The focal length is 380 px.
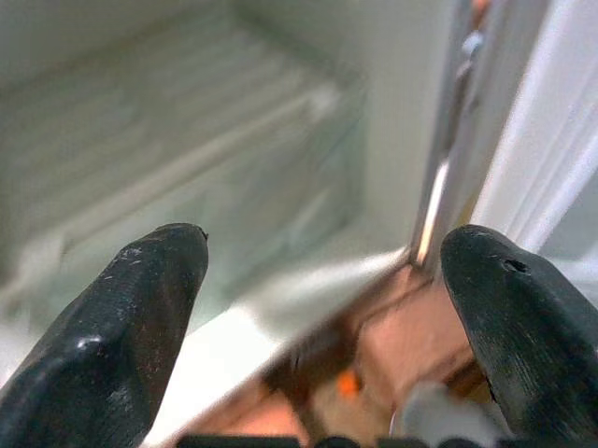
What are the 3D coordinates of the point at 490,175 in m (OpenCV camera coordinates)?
(0.168, -0.043, 0.336)

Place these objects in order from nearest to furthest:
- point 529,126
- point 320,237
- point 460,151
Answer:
point 529,126, point 460,151, point 320,237

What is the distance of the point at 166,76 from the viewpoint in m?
0.410

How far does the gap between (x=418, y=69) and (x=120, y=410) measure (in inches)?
13.27

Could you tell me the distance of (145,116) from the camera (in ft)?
1.213

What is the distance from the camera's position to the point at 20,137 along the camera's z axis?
370mm

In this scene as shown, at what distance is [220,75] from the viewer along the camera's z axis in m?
0.403

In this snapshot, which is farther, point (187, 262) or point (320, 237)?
point (320, 237)

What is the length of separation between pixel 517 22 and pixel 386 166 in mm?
211

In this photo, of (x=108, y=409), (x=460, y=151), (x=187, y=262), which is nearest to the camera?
(x=108, y=409)

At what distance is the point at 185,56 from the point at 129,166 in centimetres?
17.6

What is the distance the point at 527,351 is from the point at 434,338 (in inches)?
19.18

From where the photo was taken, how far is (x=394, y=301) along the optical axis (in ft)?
1.771

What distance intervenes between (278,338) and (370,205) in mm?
209

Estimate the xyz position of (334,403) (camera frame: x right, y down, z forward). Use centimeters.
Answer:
(5.7, 30.9, 64.9)

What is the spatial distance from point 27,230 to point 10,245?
0.051 ft

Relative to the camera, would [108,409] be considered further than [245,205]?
No

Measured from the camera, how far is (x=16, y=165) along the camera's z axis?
1.137ft

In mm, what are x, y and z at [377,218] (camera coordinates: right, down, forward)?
(104, -7, 524)

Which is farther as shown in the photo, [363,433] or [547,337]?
[363,433]

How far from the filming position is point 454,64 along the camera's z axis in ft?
0.973

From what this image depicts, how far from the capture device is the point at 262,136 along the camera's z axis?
340 millimetres

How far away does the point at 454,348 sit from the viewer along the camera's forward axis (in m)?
0.506
